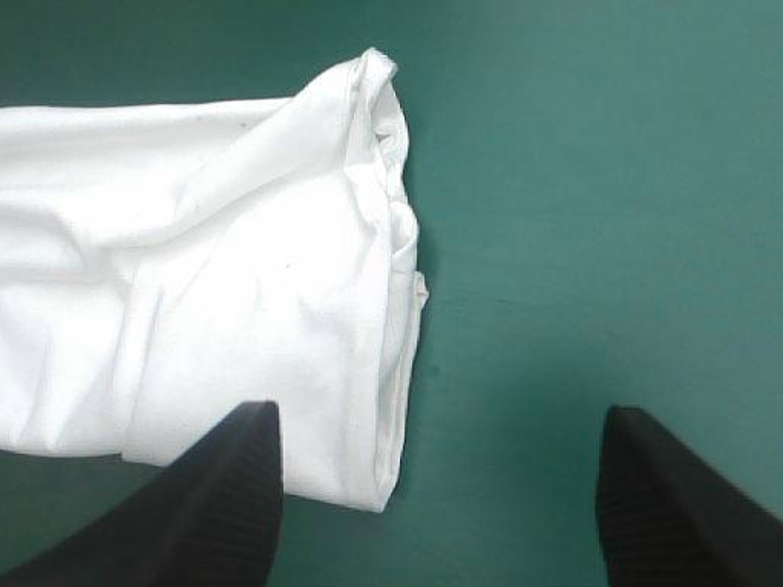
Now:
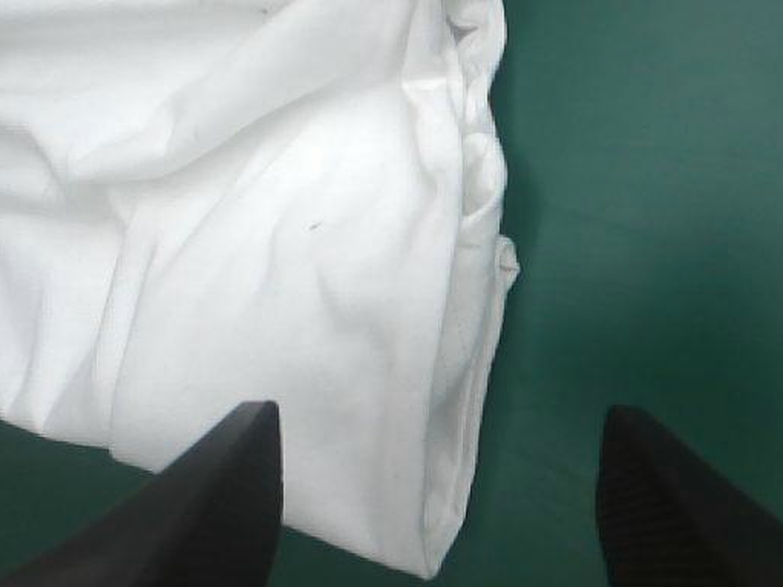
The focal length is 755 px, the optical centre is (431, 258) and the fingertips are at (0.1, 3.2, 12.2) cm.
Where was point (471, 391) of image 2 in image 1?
[399, 381]
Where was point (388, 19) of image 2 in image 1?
[334, 128]
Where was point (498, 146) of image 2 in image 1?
[411, 209]
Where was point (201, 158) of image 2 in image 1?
[193, 228]
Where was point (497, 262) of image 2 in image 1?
[414, 288]
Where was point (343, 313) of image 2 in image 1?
[316, 318]
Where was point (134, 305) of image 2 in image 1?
[144, 334]
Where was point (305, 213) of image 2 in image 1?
[281, 257]
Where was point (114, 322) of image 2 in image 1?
[128, 349]
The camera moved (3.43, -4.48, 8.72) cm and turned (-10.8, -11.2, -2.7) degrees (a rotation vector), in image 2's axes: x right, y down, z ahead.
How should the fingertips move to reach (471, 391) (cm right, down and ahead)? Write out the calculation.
Same point in image 1: (399, 381)
Lens distortion: small
Corrected for the turn = (399, 381) rotated by (10.8, 11.2, 2.7) degrees = (545, 240)
Shift in y = 240 - 391 = -151 px
Pixels from centre = 240 - 258 = -18 px
Depth = (focal length * move down - pixels from centre * move ahead) / shift = (755 * (-4.48) - (-18) * 8.72) / (-151) = (-3382.4 - (-156.96)) / (-151) = -3225.44 / (-151) = 21.4 cm
Right of the camera = (x - centre x) * depth / focal length = (471 - 431) * 21.4 / 755 = 1.1 cm
Down from the camera = (y - centre y) * depth / focal length = (391 - 258) * 21.4 / 755 = 3.8 cm
From the fingertips = (right, down, depth) - fingertips = (1.1, 3.8, 21.4) - (0.1, 3.2, 12.2) = (1.0, 0.6, 9.2) cm
Between the fingers? no
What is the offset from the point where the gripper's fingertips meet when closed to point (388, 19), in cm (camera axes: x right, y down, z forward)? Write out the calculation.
Same point in image 1: (334, 128)
Lens distortion: small
Corrected for the turn = (334, 128) rotated by (10.8, 11.2, 2.7) degrees = (491, -26)
Shift in x = 491 - 388 = 103 px
Pixels from centre = 491 - 431 = 60 px
Depth = (focal length * move right - pixels from centre * move ahead) / shift = (755 * 3.43 - 60 * 8.72) / 103 = (2589.65 - 523.2) / 103 = 2066.45 / 103 = 20.1 cm
Right of the camera = (x - centre x) * depth / focal length = (388 - 431) * 20.1 / 755 = -1.1 cm
Down from the camera = (y - centre y) * depth / focal length = (19 - 258) * 20.1 / 755 = -6.4 cm
From the fingertips = (right, down, depth) - fingertips = (-1.1, -6.4, 20.1) - (0.1, 3.2, 12.2) = (-1.2, -9.6, 7.9) cm
Between the fingers? no
